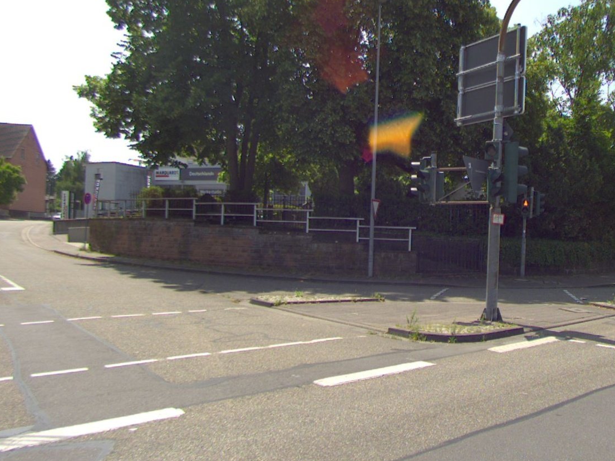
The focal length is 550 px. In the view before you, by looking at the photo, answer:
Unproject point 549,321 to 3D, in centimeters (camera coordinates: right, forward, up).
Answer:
(448, 971, -163)

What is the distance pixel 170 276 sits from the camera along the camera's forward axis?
19586mm

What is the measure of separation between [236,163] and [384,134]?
11.0 m

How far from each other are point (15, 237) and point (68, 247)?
941 centimetres

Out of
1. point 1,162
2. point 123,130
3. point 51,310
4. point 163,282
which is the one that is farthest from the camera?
point 1,162

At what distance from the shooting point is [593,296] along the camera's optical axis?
14487mm

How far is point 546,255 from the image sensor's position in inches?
830

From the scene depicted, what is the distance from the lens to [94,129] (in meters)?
29.3

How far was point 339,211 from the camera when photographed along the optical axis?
2512 cm

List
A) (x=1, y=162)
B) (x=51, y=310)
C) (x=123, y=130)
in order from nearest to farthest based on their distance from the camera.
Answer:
1. (x=51, y=310)
2. (x=123, y=130)
3. (x=1, y=162)

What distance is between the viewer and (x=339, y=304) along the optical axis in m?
12.7

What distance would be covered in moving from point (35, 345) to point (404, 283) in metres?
12.7

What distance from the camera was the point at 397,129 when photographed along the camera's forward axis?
21104 mm

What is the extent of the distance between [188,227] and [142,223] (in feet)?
10.4

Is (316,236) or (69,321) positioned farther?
(316,236)

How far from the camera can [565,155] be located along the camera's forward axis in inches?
817

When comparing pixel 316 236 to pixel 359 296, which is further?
pixel 316 236

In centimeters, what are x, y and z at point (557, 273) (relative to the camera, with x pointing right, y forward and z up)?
(1008, 2113, -166)

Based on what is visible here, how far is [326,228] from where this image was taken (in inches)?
983

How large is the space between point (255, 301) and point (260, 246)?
8.94 meters

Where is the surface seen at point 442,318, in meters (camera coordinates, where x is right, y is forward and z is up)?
(2.63, 10.43, -1.65)

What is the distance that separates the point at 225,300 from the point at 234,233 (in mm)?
9155
